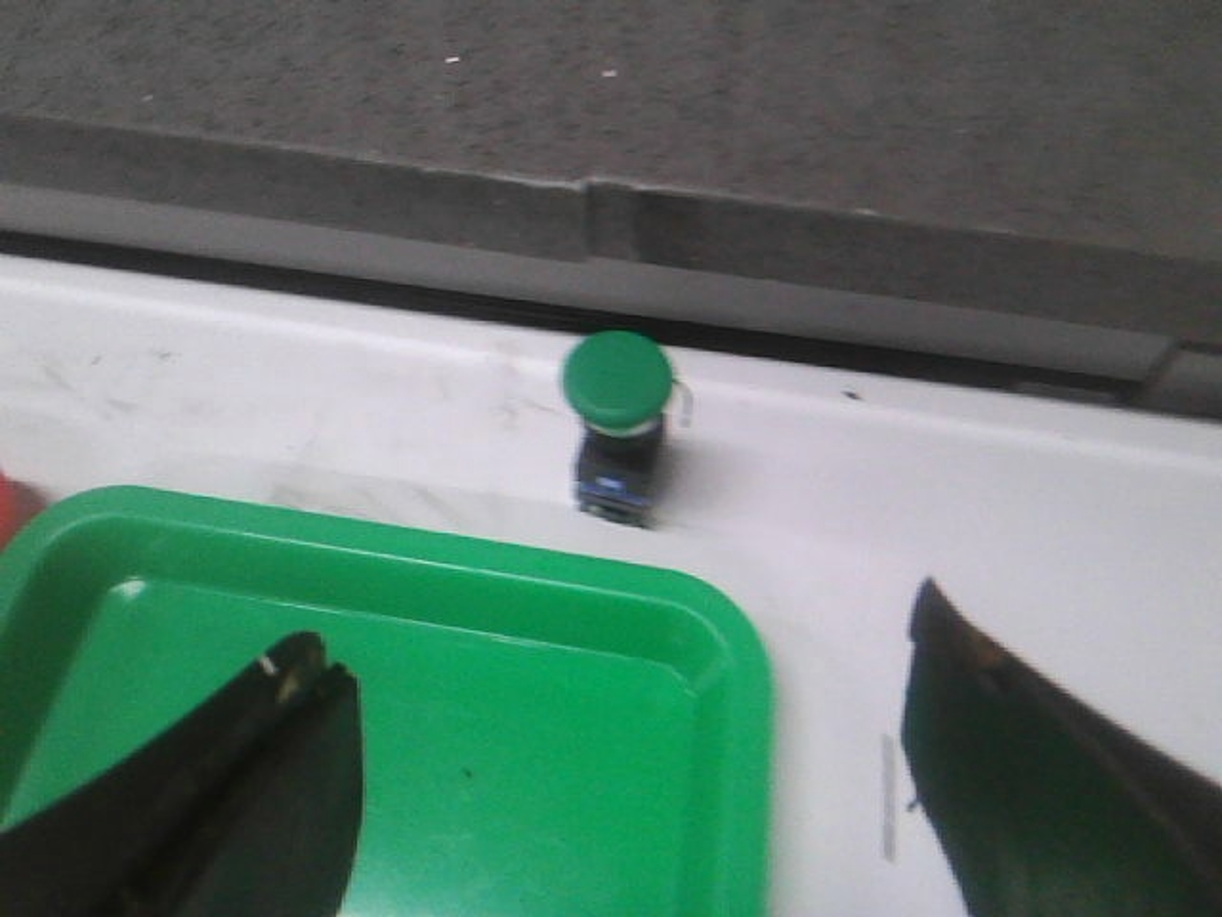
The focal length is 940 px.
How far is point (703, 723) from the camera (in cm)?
30.8
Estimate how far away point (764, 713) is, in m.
0.293
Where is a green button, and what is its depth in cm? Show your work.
Position in the image: (617, 373)
Edge pixels: (576, 407), (661, 350)
Span in the image = sqrt((661 - 576)^2 + (407 - 350)^2) = 102 px
Real span ≈ 3.5 cm
Distance from the camera = focal length * real span / span in the image = 940 * 3.5 / 102 = 32.3 cm
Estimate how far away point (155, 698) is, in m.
0.322
